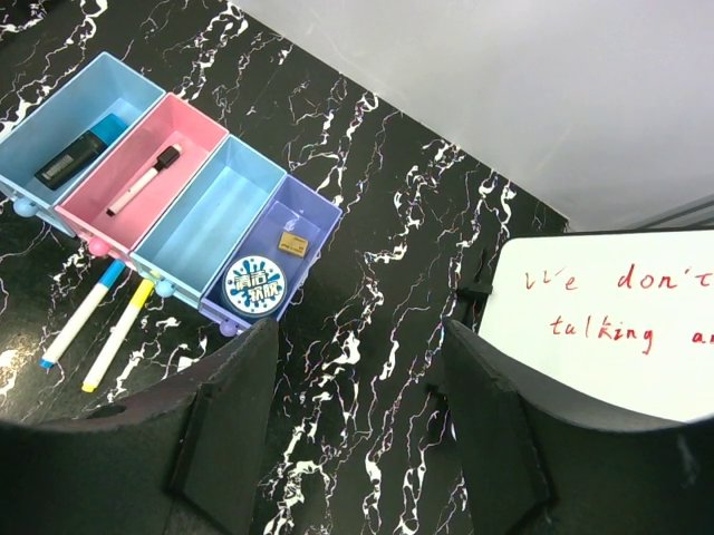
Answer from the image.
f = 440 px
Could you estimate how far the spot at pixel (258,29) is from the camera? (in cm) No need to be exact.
60 centimetres or so.

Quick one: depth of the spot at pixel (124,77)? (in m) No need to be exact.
Estimated at 0.46 metres.

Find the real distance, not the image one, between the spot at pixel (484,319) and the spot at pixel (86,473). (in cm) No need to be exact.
That's roughly 56 centimetres.

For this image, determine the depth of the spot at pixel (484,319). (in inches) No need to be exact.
Somewhere near 23 inches.

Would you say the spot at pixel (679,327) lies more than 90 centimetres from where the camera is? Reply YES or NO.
NO

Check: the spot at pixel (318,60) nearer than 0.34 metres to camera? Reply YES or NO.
NO

